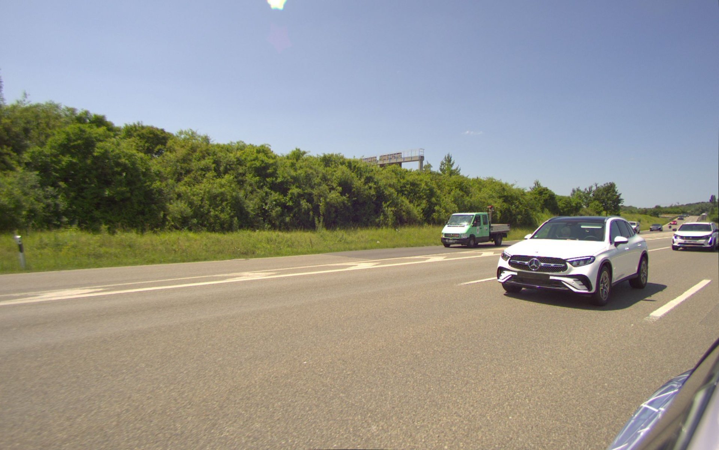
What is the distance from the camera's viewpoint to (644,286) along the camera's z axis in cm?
865

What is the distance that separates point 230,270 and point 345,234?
13.1m

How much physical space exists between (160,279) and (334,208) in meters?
18.6

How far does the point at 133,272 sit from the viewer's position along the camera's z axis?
10.6 meters

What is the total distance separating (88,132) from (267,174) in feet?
33.4

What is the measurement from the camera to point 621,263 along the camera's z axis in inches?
289

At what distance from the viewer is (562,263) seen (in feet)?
22.1

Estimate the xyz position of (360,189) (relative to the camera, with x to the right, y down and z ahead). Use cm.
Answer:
(47, -233, 2863)

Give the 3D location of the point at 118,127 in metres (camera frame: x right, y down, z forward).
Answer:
(-14.31, -5.45, 22.55)

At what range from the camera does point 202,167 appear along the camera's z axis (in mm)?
23171

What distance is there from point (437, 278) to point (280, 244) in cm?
1097

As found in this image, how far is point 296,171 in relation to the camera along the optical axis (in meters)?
25.3

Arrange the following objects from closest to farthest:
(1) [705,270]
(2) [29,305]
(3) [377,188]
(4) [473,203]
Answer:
1. (2) [29,305]
2. (1) [705,270]
3. (3) [377,188]
4. (4) [473,203]

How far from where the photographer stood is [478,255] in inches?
640

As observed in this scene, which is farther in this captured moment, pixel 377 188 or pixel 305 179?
pixel 377 188

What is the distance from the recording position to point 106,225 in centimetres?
1770

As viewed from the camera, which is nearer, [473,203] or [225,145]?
[225,145]

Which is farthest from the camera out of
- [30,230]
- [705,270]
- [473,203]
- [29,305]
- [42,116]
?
[473,203]

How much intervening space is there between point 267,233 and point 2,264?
1128 cm

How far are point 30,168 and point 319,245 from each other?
14527 millimetres

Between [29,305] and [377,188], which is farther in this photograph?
[377,188]

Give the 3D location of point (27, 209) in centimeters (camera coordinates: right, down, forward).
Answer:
(-1397, -47, 1587)

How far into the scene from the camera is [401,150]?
5667 centimetres
